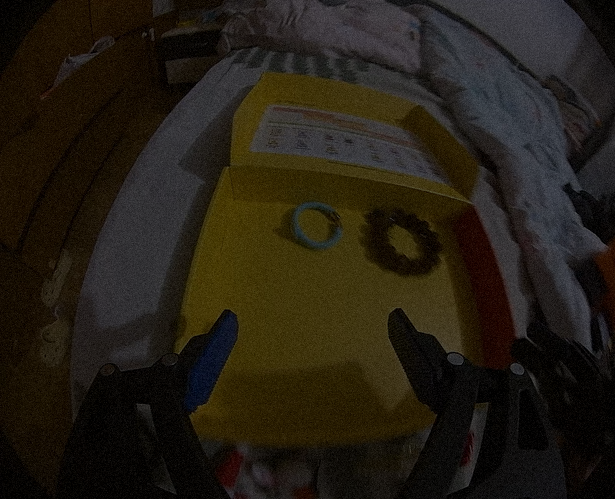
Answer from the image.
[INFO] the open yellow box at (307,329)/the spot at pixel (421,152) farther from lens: the spot at pixel (421,152)
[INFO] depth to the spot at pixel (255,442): 11.8 cm
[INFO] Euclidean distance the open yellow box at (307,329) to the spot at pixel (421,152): 32.4 cm
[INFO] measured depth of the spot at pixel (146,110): 96.5 cm
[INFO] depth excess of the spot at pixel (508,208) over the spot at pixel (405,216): 7.1 cm
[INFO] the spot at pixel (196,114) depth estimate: 34.6 cm
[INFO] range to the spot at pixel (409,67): 59.9 cm
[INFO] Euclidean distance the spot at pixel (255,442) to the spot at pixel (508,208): 55.1 cm
